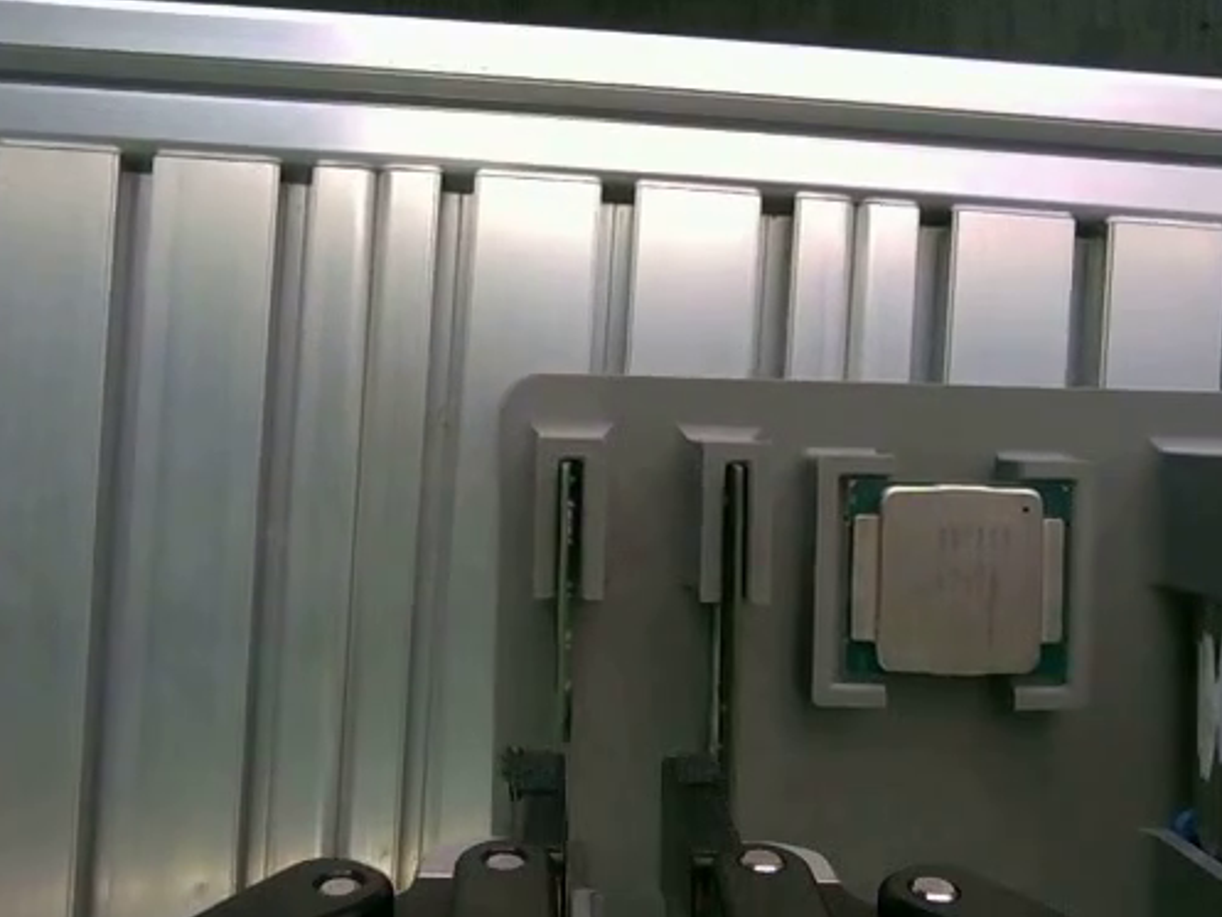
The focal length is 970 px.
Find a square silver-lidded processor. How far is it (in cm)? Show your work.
Location: (957, 544)
Edge pixels: (957, 675), (963, 486)
Apparent size = sqrt((963 - 957)^2 + (675 - 486)^2) = 189 px
Real size ≈ 4.3 cm
Depth = focal length * real size / apparent size = 970 * 4.3 / 189 = 22.1 cm
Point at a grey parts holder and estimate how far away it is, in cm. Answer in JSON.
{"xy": [1028, 783], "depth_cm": 23.3}
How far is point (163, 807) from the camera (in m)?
0.24
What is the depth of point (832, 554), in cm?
22.3
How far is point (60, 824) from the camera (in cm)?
23.5
